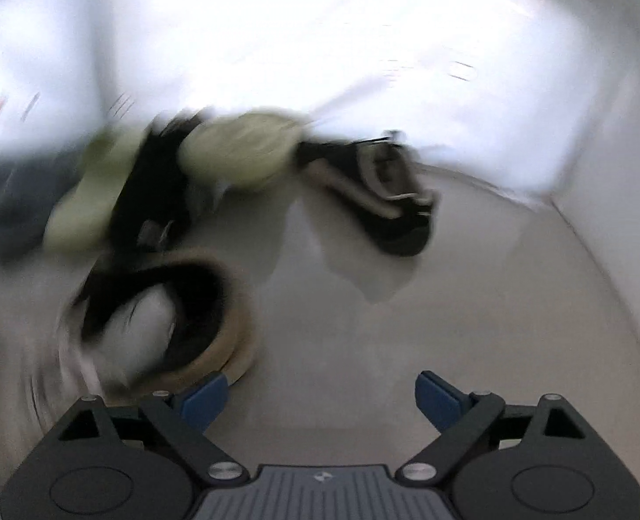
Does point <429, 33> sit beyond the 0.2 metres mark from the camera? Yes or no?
Yes.
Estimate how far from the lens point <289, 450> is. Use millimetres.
The camera is 216 millimetres from point <289, 450>.
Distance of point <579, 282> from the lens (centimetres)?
That's 41.1 centimetres.
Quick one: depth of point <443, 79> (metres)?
I'd say 0.428 metres.
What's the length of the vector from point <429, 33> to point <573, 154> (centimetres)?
Somewhere around 37.7 centimetres.
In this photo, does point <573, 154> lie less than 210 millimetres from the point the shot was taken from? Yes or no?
No.
